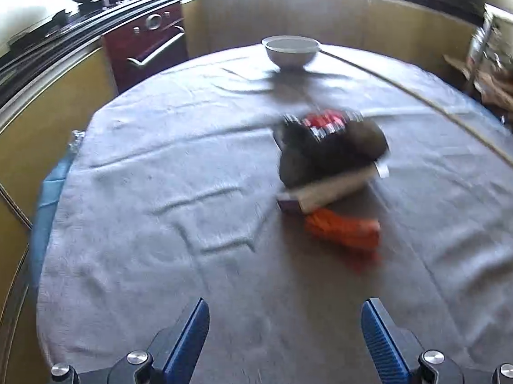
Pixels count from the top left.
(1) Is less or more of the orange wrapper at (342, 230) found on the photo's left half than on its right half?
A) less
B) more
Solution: A) less
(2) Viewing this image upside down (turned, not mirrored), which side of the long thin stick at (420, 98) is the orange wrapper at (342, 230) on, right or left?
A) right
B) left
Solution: A) right
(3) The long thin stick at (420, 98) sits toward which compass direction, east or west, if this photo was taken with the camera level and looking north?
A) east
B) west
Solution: A) east
